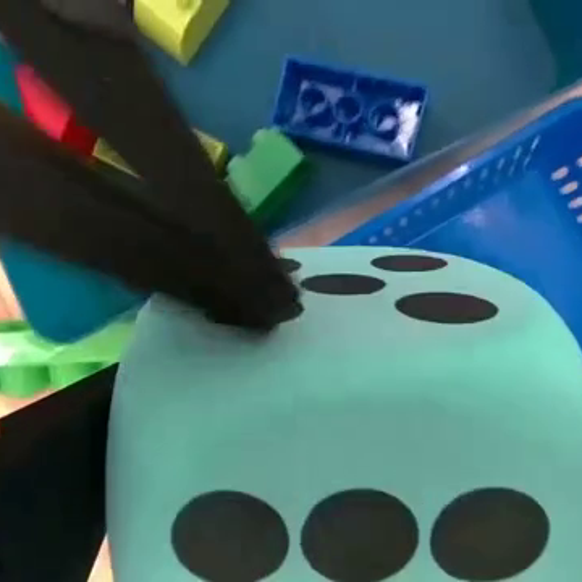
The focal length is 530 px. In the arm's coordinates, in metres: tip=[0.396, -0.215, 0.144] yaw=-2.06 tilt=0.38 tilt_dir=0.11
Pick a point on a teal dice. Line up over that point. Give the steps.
Teal dice: at (317, 324)
Going straight down, the gripper lands at: (344, 382)
Offset right in the image: about 0.000 m
Offset up in the image: about 0.015 m
Image right, in the arm's axes = (cos(yaw), sin(yaw)) = (cos(-2.06), sin(-2.06)) = (-0.470, -0.883)
Image up, in the arm's axes = (-sin(yaw), cos(yaw)) = (0.883, -0.470)
Move = offset right * image right + offset up * image up = 0.000 * (-0.470, -0.883) + 0.015 * (0.883, -0.470) = (0.013, -0.007) m
New position = tip + move = (0.396, -0.215) + (0.013, -0.007) = (0.409, -0.222) m
Length of the move = sqrt(0.013^2 + (-0.007)^2) = 0.015 m
Already lined up (within 0.02 m)? 0.015 < 0.02, so yes
